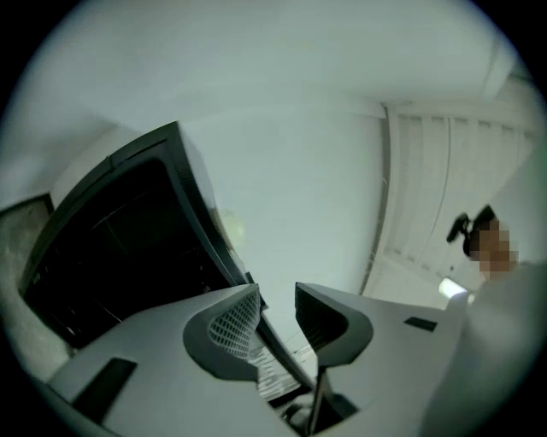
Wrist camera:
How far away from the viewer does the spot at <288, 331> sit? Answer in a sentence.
The spot at <288, 331> sits 1491 millimetres from the camera.

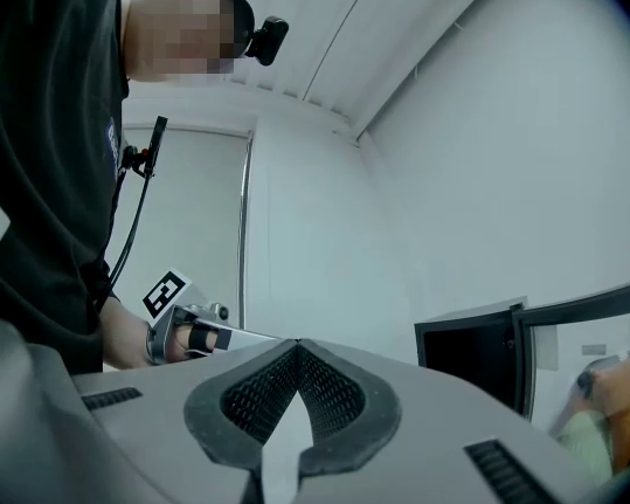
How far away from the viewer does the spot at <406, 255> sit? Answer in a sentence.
The spot at <406, 255> sits 1148 millimetres from the camera.

